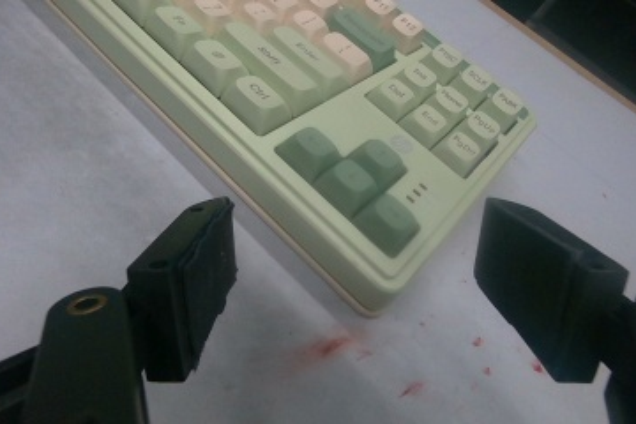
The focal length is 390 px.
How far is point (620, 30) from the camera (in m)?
1.240
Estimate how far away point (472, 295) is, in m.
0.161
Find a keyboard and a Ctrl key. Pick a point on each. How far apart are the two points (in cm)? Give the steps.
Keyboard: pixel (359, 131), depth ≈ 15.9 cm
Ctrl key: pixel (249, 98), depth ≈ 14.1 cm
Gap in the image plane ≈ 4.3 cm
Depth gap = 15.9 − 14.1 = 1.8 cm
Straight-line distance = √(gap in the image plane² + depth gap²) = √(4.3² + 1.8²) = 4.7 cm
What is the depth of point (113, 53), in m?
0.155
